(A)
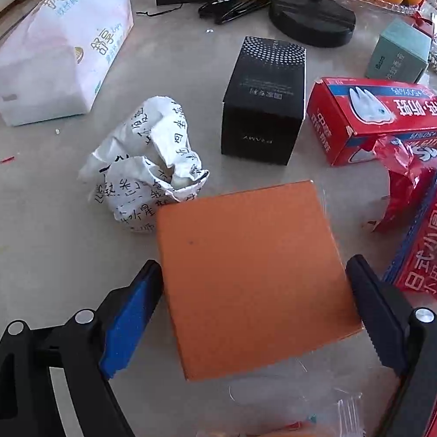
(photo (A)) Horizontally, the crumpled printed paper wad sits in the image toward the left.
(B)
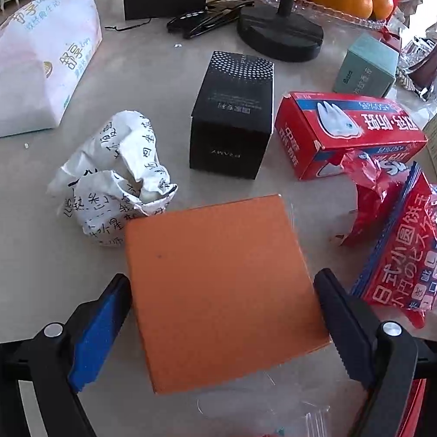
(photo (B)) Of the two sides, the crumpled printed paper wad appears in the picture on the left.
